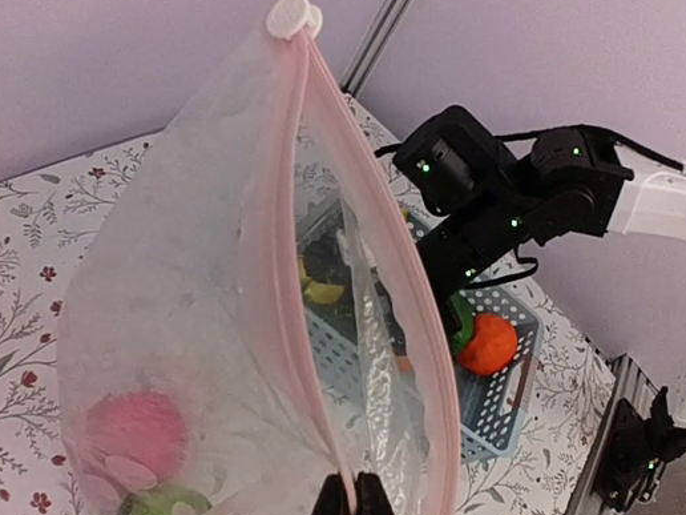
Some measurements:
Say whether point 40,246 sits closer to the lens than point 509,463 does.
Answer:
yep
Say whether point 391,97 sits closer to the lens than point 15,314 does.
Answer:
nope
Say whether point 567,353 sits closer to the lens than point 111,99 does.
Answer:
nope
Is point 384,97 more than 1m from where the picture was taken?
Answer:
nope
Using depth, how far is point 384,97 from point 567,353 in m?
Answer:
Point 384,97 and point 567,353 are 0.559m apart.
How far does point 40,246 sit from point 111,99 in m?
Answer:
The straight-line distance between point 111,99 and point 40,246 is 0.194m.
